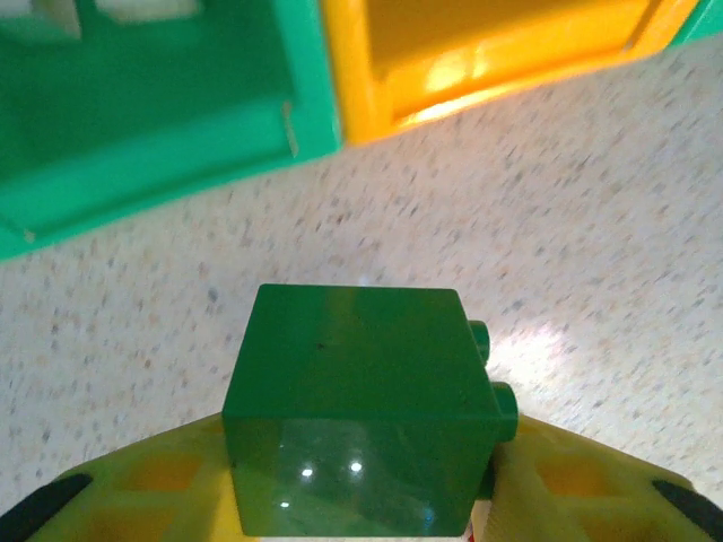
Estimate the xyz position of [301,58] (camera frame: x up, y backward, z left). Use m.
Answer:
(0.054, -0.112, 0.015)

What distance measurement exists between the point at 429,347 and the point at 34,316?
0.573ft

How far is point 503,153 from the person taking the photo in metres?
0.19

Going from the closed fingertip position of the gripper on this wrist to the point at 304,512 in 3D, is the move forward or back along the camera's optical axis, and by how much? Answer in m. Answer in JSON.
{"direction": "back", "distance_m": 0.018}

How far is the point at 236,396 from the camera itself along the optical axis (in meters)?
0.07

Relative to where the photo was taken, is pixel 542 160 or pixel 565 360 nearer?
pixel 542 160

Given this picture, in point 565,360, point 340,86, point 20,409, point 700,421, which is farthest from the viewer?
point 700,421

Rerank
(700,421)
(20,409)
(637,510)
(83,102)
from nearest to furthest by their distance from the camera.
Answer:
(637,510), (83,102), (20,409), (700,421)

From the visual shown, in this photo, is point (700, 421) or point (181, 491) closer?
point (181, 491)

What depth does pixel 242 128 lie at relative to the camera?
0.13m

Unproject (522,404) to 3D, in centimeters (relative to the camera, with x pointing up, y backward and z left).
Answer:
(-6.7, -21.7, -8.0)

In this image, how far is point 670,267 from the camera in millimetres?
212

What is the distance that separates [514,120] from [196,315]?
0.518 ft

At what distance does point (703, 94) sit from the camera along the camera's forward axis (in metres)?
0.19

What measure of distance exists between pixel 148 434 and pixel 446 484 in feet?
0.55

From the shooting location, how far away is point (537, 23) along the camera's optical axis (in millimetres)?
133

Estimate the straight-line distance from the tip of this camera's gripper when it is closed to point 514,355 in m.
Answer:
0.14

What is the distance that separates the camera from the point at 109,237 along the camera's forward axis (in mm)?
173

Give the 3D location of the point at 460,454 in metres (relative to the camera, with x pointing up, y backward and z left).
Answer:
(-0.029, -0.069, -0.016)

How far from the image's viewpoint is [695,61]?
0.625ft

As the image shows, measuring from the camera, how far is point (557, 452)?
0.07 m

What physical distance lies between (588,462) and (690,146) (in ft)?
0.64

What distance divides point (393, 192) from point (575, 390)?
0.14 m

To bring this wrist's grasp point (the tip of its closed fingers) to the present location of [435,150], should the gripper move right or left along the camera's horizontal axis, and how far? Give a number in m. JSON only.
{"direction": "right", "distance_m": 0.030}

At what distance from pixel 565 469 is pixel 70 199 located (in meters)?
0.14

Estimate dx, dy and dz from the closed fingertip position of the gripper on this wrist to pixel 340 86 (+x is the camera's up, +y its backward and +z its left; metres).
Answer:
(0.086, -0.031, 0.007)

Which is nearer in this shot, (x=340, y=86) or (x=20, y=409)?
(x=340, y=86)
